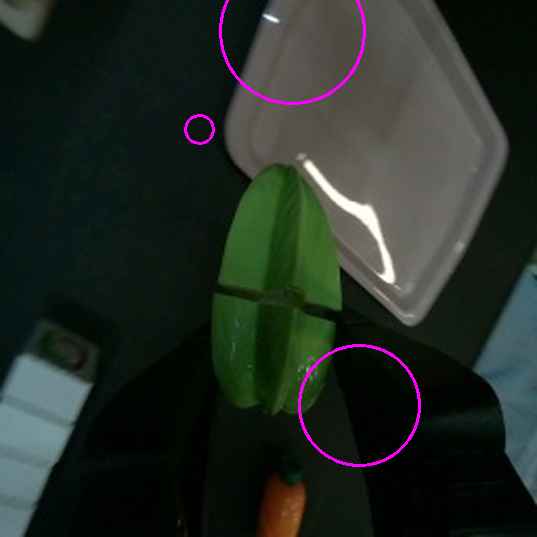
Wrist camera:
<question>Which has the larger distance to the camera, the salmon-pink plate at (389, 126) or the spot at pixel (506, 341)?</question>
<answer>The spot at pixel (506, 341)</answer>
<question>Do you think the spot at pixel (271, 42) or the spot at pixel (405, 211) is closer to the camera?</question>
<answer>The spot at pixel (271, 42)</answer>
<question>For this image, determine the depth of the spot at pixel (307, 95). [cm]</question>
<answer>Approximately 20.9 cm</answer>
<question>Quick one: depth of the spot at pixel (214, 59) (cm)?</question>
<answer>Approximately 18.4 cm</answer>
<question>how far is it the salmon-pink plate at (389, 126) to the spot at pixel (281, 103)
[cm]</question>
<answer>Approximately 8.6 cm</answer>
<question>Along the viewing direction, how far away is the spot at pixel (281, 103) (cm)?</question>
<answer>Approximately 20.4 cm</answer>
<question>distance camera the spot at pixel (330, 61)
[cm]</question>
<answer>Approximately 21.0 cm</answer>
